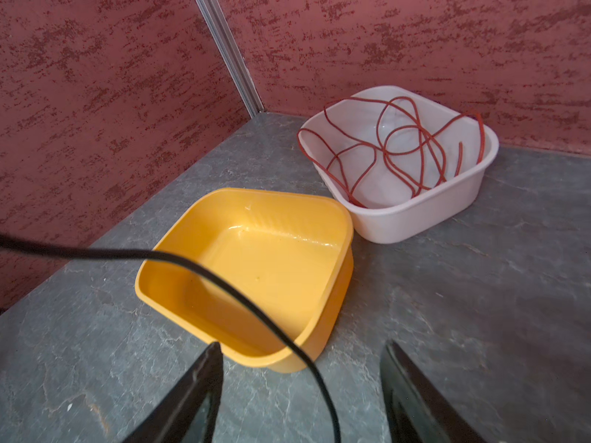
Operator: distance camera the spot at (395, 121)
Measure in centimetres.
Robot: Roughly 35.8 centimetres
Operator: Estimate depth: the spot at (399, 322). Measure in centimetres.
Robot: Roughly 22.5 centimetres
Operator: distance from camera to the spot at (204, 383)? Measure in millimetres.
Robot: Roughly 85 millimetres
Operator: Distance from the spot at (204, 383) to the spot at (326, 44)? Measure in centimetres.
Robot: Roughly 49.0 centimetres
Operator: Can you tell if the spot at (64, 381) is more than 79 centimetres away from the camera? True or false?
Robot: False
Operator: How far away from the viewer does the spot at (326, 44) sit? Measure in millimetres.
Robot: Roughly 428 millimetres
